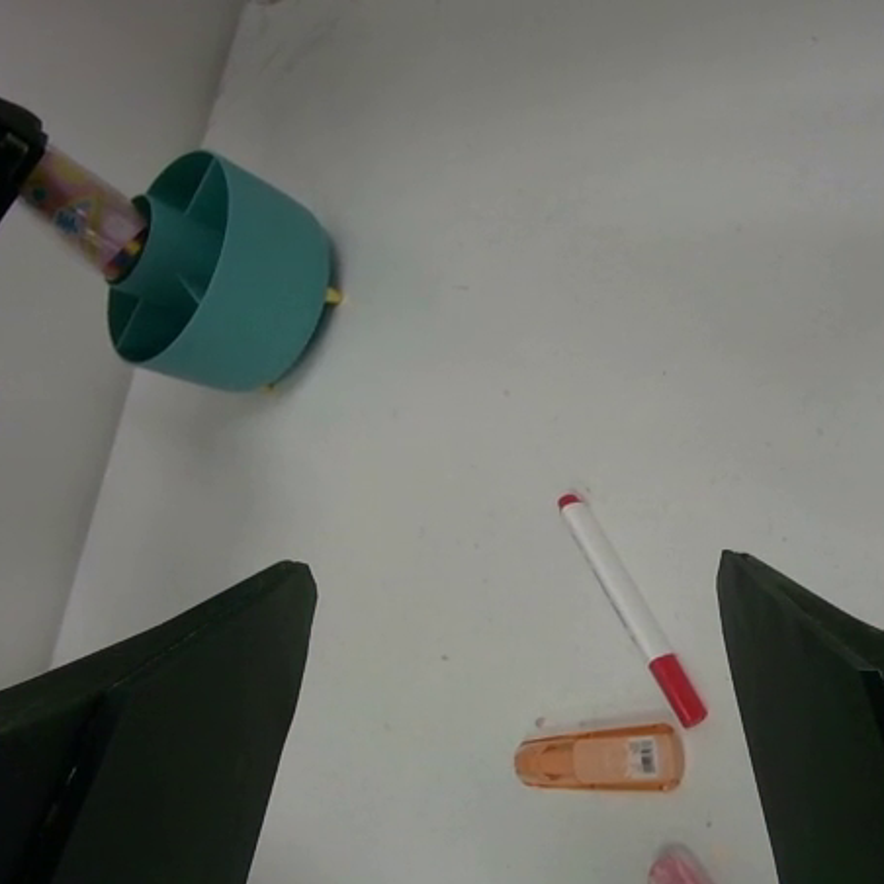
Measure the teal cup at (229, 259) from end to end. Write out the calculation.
True span ≈ 13.9 cm
Endpoints: (194, 382), (253, 175)
Apparent span = √((253 - 194)² + (382 - 175)²) = 215 px
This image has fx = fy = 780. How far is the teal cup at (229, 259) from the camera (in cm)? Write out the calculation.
Distance = focal length · true span / apparent span = 780 · 13.9 / 215 = 50.4 cm
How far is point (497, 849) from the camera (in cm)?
37.4
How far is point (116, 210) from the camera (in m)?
0.453
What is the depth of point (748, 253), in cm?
35.7
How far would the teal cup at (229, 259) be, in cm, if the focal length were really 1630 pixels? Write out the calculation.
Distance = focal length · true span / apparent span = 1630 · 13.9 / 215 = 105.4 cm
